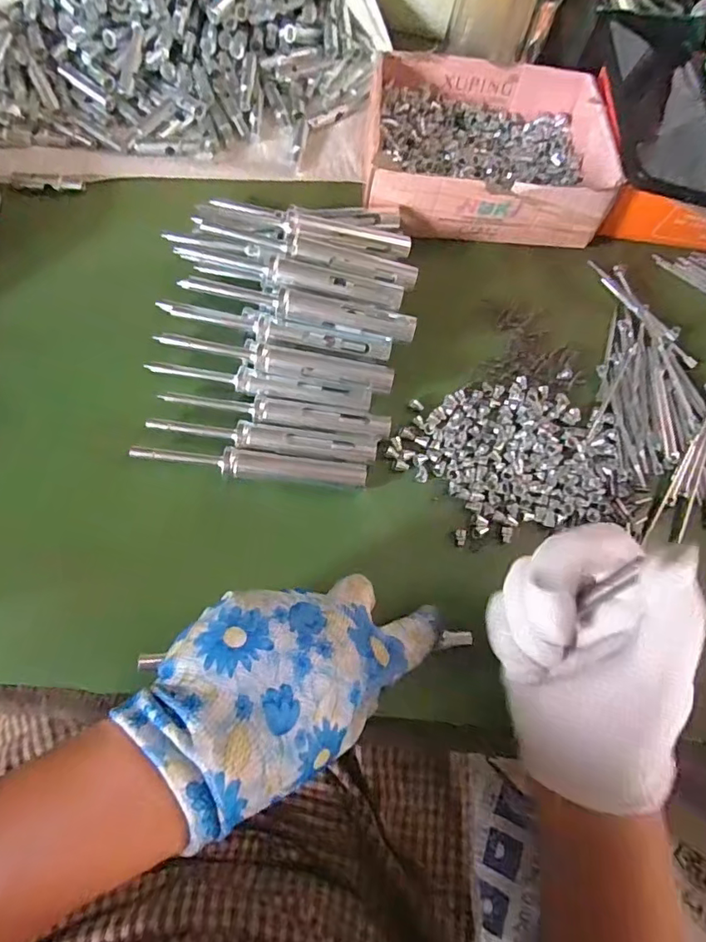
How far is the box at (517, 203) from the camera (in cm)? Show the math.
Opposite edges: (364, 160), (620, 160)
Real span ≈ 19.8 cm
Apparent span = 620 − 364 = 256 px
Focal length ≈ 510 px
Distance = focal length × real span / apparent span = 510 × 19.8 / 256 = 39.4 cm
